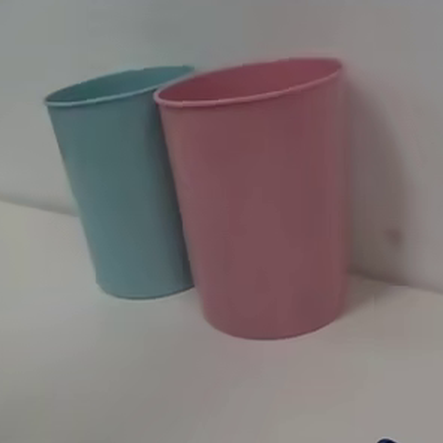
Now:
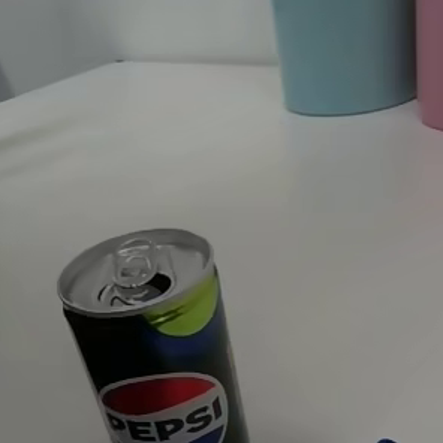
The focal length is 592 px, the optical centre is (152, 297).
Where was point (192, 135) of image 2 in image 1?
[9, 314]
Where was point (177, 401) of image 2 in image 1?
out of view
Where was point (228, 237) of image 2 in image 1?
out of view
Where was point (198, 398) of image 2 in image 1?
out of view
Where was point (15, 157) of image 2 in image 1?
out of view
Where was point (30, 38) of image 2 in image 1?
out of view
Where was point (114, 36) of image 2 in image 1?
out of view
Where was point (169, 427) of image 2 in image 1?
out of view
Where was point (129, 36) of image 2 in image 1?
out of view
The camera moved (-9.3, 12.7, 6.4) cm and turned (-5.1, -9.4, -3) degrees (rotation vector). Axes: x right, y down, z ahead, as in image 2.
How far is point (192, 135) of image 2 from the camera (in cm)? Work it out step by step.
Same point in image 1: (9, 314)
Lens distortion: small
Corrected for the turn = (9, 314) rotated by (5.1, 9.4, 3) degrees = (109, 257)
Disparity in y = 257 − 135 = 122 px
Pixels from centre = 257 − 297 = -40 px
Depth = (focal length × move down − pixels from centre × move ahead) ÷ disparity = (592 × 12.7 − (-40) × 6.4) ÷ 122 = (7518.4 − (-256)) ÷ 122 = 7774.4 ÷ 122 = 63.7 cm
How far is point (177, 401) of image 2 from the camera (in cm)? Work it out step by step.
Same point in image 1: out of view, so can't triangulate
Estimated depth ≈ 18.9 cm
